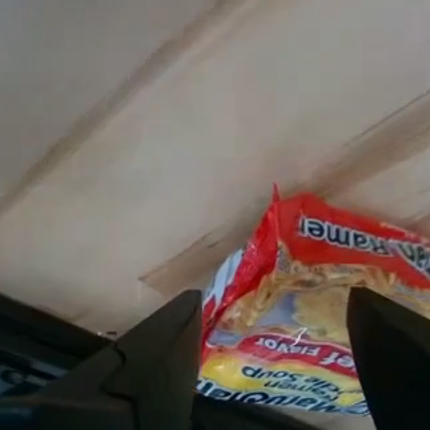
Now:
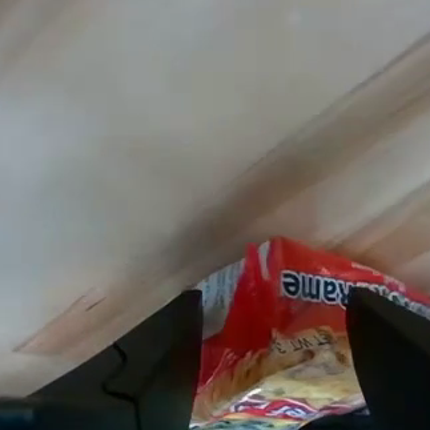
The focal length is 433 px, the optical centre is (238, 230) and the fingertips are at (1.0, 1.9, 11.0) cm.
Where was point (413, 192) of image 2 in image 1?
out of view
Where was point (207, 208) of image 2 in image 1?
[327, 163]
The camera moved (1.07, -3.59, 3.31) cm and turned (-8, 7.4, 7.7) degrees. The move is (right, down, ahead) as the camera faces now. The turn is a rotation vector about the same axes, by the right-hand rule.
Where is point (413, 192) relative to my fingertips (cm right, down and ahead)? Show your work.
Same point in image 1: out of view, so can't triangulate
Depth: about 12.0 cm
Right of the camera = (x - centre x) * depth / focal length = (413 - 238) * 12.0 / 433 = 4.8 cm
Down from the camera = (y - centre y) * depth / focal length = (192 - 230) * 12.0 / 433 = -1.1 cm
Offset = (right, down, depth) - fingertips = (4.8, -1.1, 12.0) - (1.0, 1.9, 11.0) = (3.8, -3.0, 1.0) cm
If I closed now, would that point be between the fingertips? no
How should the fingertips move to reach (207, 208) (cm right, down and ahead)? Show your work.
Same point in image 1: (327, 163)
Lens distortion: small
With the camera's turn undone = (327, 163) rotated by (8, -7.4, -7.7) degrees = (258, 93)
Disparity in y = 93 - 208 = -115 px
Pixels from centre = 93 - 230 = -137 px
Depth = (focal length * move down - pixels from centre * move ahead) / disparity = (433 * (-3.59) - (-137) * 3.31) / (-115) = (-1554.47 - (-453.47)) / (-115) = -1101 / (-115) = 9.6 cm
Right of the camera = (x - centre x) * depth / focal length = (207 - 238) * 9.6 / 433 = -0.7 cm
Down from the camera = (y - centre y) * depth / focal length = (208 - 230) * 9.6 / 433 = -0.5 cm
Offset = (right, down, depth) - fingertips = (-0.7, -0.5, 9.6) - (1.0, 1.9, 11.0) = (-1.7, -2.4, -1.4) cm
If I closed now, would that point be between the fingertips? no
